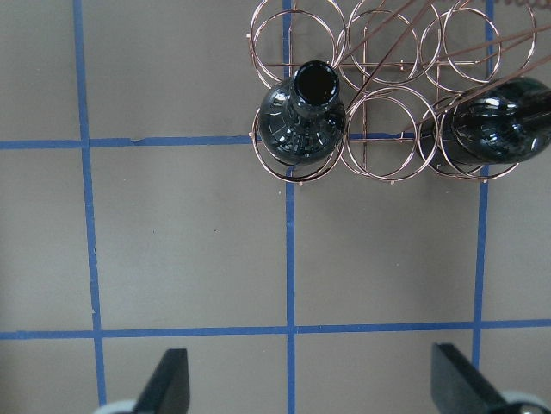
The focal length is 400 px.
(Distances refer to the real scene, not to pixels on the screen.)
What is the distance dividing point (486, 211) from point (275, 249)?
0.265 meters

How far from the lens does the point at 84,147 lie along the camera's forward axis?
0.475 meters

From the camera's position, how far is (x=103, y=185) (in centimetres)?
48.0

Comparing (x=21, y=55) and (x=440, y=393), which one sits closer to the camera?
(x=440, y=393)

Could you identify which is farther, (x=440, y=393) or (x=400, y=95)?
(x=400, y=95)

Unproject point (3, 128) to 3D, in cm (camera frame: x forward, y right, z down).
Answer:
(47.0, -33.0, -9.1)

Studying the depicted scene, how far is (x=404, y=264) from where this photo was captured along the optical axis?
0.497m

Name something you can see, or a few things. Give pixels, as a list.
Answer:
- basket (346, 139)

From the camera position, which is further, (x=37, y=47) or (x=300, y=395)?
(x=300, y=395)

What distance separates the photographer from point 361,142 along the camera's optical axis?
47.8 cm

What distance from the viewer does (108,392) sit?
1.679ft

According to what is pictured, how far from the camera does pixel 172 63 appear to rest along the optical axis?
0.465 meters

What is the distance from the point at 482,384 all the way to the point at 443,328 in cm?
43.4

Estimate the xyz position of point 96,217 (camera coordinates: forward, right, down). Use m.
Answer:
(0.485, -0.224, 0.016)

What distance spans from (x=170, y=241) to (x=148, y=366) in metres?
0.167

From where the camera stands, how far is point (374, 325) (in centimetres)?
50.6

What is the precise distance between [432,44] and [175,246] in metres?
0.392

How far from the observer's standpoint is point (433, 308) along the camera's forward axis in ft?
1.655
